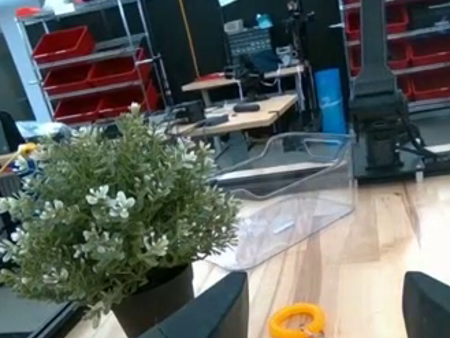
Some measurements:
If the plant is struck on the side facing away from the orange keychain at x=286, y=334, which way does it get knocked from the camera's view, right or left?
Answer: right
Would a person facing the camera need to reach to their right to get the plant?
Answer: yes
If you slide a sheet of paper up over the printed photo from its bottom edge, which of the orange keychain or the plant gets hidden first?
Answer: the orange keychain
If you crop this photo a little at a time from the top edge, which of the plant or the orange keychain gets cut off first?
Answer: the plant
